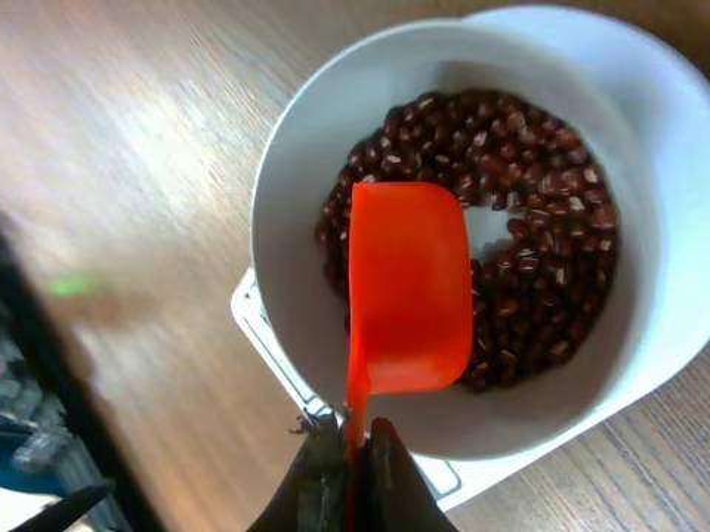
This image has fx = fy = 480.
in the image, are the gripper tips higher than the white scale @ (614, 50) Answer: no
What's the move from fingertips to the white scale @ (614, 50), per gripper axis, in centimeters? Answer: right by 7.4; up by 7.0; forward by 8.4
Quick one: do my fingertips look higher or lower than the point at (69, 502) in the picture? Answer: higher
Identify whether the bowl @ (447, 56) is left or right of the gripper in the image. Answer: right
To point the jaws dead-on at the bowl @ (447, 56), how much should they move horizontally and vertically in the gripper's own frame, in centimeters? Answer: right by 2.4; up by 6.8
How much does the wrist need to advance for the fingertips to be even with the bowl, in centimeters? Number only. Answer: 7.8
